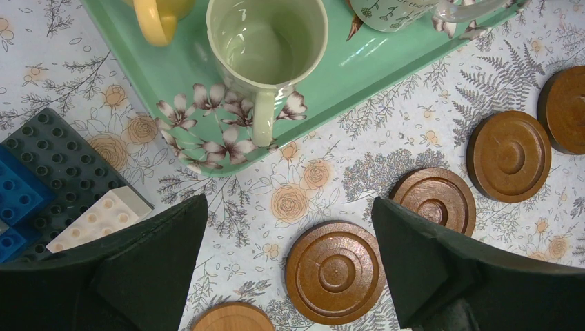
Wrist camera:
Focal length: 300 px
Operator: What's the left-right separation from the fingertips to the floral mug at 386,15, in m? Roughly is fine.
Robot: Something like 0.09 m to the right.
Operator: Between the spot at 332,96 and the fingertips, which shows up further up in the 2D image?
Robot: In the 2D image, the spot at 332,96 appears further up.
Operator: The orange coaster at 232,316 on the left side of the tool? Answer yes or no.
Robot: Yes.
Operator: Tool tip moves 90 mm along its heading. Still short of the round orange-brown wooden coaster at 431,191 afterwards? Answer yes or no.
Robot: Yes.
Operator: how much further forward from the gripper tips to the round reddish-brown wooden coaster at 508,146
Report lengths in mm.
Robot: 164 mm forward.
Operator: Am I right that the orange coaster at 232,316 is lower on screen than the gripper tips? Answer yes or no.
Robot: Yes.
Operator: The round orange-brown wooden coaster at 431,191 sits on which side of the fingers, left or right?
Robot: Right, I think.
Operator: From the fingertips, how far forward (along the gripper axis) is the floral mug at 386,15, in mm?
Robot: About 209 mm along the axis.
